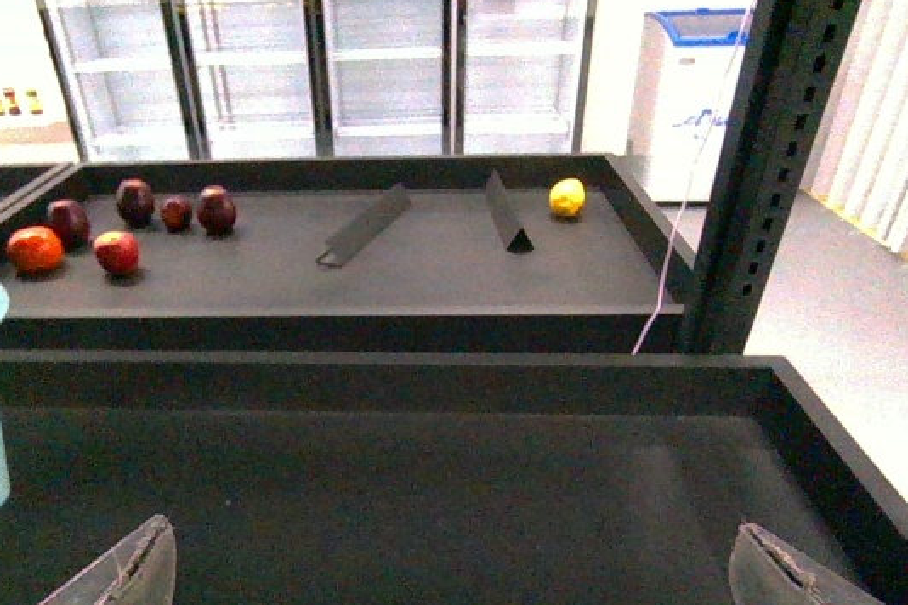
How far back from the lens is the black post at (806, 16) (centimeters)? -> 60.1
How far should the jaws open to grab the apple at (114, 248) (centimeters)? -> 6.9
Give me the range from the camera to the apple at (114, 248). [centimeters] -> 112.7
